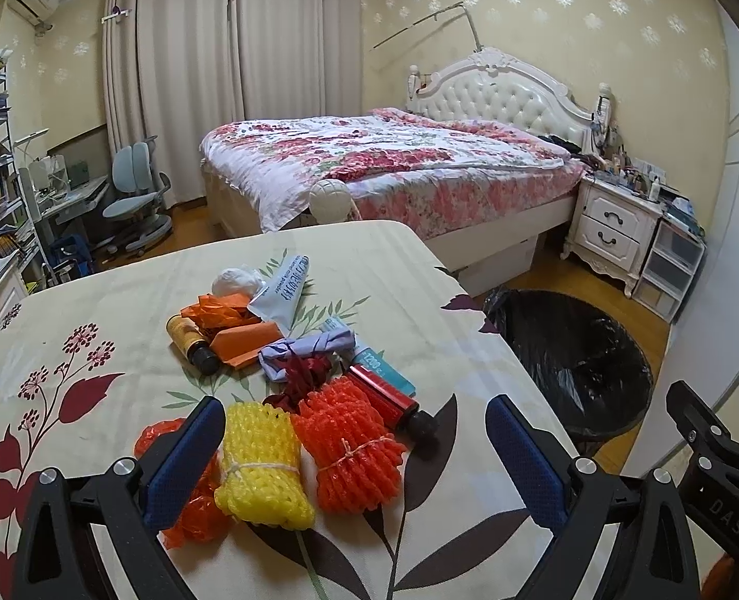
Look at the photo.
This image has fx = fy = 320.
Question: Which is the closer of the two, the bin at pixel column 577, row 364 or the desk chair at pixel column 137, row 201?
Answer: bin

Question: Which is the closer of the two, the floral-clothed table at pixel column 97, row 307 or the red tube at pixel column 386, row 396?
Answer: red tube

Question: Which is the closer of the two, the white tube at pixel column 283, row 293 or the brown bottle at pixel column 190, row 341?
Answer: brown bottle

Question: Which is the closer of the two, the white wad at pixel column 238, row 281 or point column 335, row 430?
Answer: point column 335, row 430

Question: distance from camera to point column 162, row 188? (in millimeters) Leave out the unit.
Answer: 1931

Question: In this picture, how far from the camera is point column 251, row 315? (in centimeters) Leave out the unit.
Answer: 26.2

